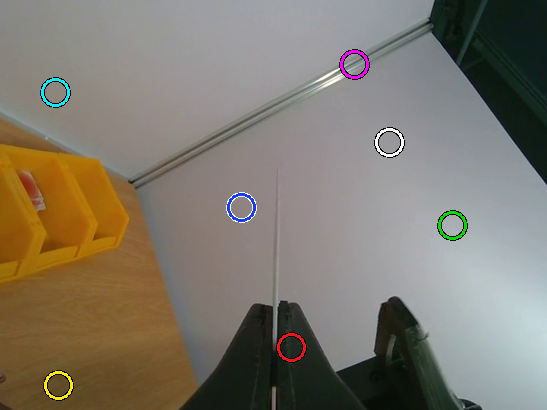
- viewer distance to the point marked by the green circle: 790mm.
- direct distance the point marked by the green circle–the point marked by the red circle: 830mm.
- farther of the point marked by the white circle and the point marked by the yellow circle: The point marked by the white circle.
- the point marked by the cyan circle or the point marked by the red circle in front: The point marked by the red circle.
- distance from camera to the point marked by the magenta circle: 938mm.
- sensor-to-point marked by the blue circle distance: 911mm.
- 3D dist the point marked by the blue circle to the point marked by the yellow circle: 549mm.
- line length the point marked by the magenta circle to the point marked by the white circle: 247mm.
